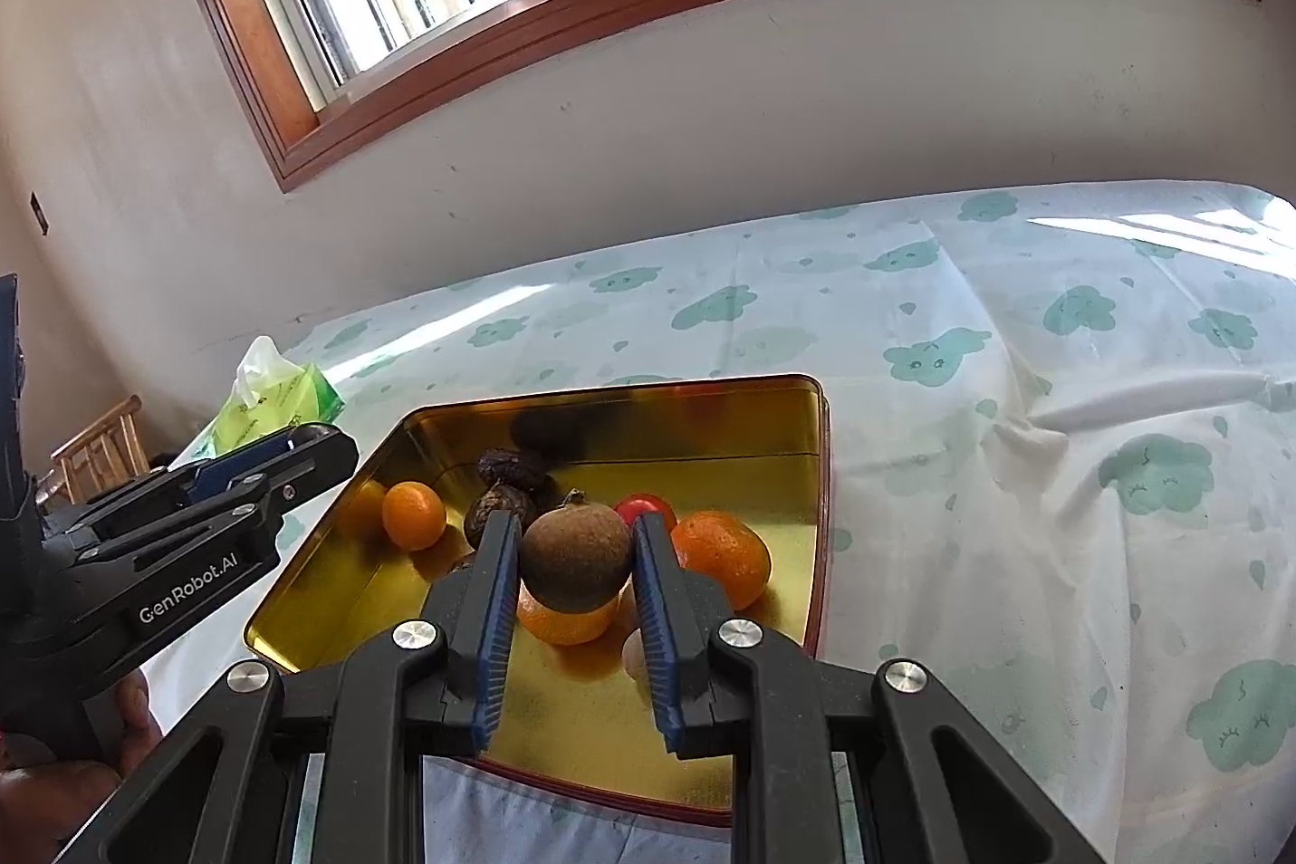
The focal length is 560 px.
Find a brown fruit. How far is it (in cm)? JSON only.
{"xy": [576, 556], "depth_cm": 10.8}
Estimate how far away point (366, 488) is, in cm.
29.2
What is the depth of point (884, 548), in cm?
19.3
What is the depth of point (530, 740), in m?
0.182
